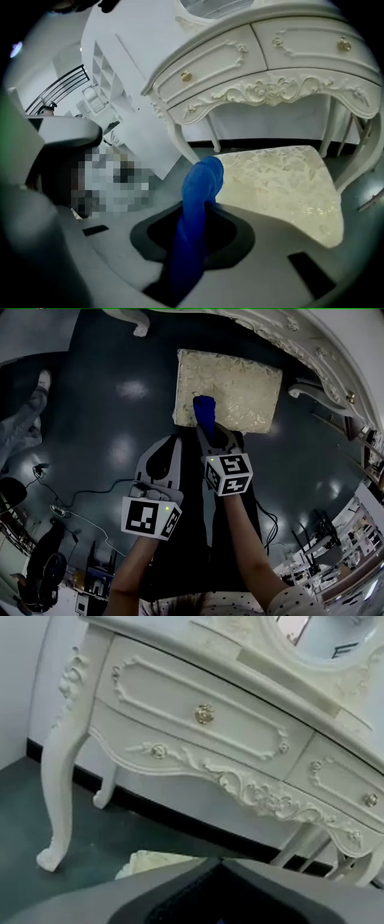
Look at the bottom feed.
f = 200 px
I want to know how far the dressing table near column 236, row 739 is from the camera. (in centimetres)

34.8cm

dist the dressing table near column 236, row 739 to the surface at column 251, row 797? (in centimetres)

13.0cm

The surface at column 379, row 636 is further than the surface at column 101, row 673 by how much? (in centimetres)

15.1cm

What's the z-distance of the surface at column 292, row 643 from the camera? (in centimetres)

56.5cm

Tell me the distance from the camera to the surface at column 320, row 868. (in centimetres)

104.6cm

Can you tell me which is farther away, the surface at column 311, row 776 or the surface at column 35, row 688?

The surface at column 35, row 688

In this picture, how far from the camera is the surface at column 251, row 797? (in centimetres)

40.0cm

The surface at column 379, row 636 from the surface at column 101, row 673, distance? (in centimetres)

92.9cm

